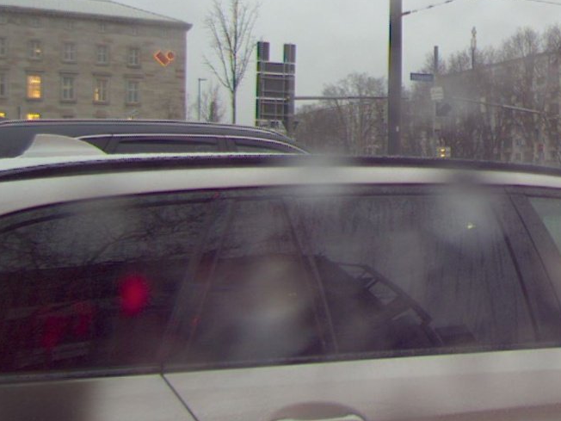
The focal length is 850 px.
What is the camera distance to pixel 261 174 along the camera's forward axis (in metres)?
2.14

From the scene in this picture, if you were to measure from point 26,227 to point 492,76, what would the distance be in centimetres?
2184

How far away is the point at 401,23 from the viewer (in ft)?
74.8

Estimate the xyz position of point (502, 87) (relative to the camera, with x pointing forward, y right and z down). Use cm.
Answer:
(2282, 609, -328)

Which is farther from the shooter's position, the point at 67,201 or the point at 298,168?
the point at 298,168

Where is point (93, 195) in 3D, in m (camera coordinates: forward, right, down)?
(2.03, -0.40, -0.04)

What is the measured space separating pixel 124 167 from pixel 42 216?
0.20 m

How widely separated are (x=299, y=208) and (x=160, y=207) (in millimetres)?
340

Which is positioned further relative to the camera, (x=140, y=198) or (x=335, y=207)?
(x=335, y=207)

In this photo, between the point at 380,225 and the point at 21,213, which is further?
the point at 380,225

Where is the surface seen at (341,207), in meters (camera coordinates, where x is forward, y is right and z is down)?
(2.24, 0.16, -0.01)

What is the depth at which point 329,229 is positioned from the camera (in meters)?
2.24

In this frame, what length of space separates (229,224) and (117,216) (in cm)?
25

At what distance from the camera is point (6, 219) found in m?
1.99

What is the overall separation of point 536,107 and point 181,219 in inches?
2029

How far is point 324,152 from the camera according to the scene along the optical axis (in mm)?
2414

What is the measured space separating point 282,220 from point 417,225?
0.39 meters

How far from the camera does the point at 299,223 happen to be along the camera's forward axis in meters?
2.16

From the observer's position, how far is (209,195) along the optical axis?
2090 mm

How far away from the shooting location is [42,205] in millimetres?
2011

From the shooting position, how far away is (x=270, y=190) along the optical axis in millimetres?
2177
